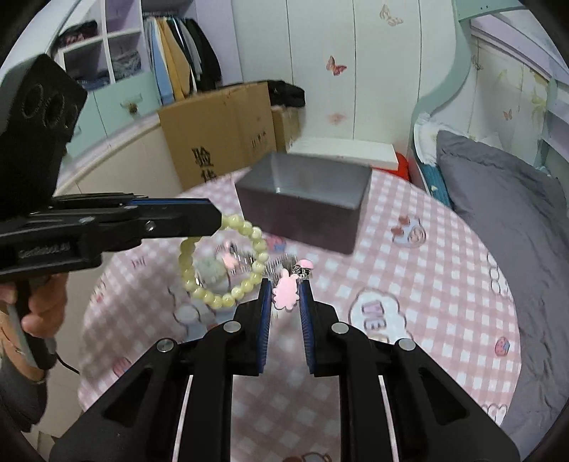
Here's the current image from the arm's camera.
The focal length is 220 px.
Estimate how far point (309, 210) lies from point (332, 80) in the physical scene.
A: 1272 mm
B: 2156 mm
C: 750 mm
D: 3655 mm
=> A
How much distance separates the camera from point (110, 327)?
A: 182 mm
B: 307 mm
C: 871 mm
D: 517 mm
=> A
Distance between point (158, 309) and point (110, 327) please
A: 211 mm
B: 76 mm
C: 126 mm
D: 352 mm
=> B
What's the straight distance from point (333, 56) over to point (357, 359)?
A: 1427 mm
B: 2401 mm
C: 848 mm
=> A
